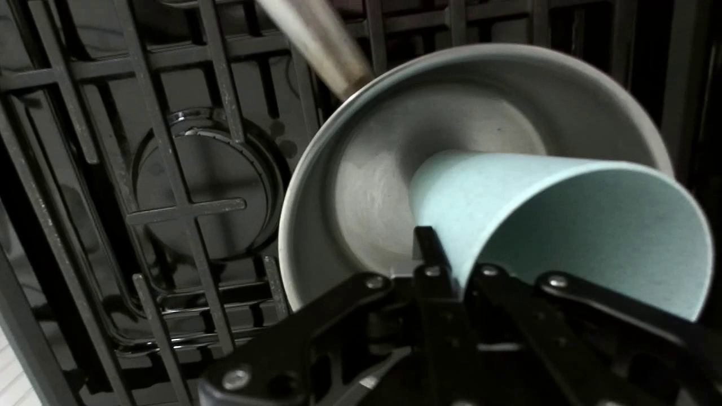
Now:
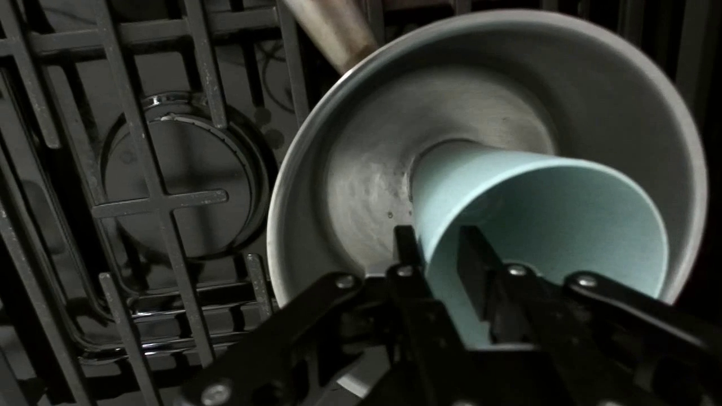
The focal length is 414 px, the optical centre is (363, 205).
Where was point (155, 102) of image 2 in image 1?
[180, 118]
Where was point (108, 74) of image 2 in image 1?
[137, 94]
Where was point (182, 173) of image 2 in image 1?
[204, 182]
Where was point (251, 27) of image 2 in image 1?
[265, 51]
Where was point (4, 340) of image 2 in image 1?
[49, 334]
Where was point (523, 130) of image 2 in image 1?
[517, 139]
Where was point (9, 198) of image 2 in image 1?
[53, 207]
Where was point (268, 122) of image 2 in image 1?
[282, 134]
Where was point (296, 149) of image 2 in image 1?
[305, 162]
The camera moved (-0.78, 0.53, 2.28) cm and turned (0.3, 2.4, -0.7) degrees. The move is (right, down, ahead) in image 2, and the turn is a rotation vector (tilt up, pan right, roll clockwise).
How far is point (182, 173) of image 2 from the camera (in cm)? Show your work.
Match in image 1: (204, 182)
Lens distortion: small
Without the rotation = (204, 182) rotated by (-0.3, -2.4, 0.7) degrees = (184, 182)
Parallax in y = 182 - 173 = 9 px, too small to triangulate
Depth by eye ≈ 28.8 cm
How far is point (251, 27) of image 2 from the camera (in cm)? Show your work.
Match in image 1: (265, 51)
Lens distortion: small
Without the rotation = (265, 51) rotated by (-0.3, -2.4, 0.7) degrees = (249, 51)
Parallax in y = 51 - 27 = 24 px
Pixels from centre = 51 - 205 = -154 px
Depth = (focal length × move down - pixels from centre × move ahead) / parallax = (414 × 0.53 - (-154) × 2.28) / 24 = (219.42 - (-351.12)) / 24 = 570.54 / 24 = 23.8 cm
